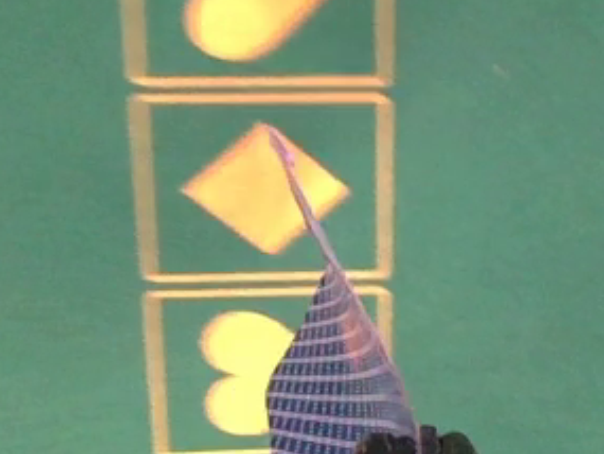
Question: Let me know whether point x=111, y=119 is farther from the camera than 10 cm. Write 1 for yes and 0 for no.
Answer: 1

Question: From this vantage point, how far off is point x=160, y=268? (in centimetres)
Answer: 19.7

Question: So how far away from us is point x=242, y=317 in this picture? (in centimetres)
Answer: 20.0

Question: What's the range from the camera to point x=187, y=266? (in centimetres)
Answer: 19.7

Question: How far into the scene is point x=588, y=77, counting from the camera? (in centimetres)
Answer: 18.2

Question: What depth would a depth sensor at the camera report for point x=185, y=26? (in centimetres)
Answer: 18.2

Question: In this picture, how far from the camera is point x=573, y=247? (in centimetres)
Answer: 19.3

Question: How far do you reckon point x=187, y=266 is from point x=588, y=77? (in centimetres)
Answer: 10.2

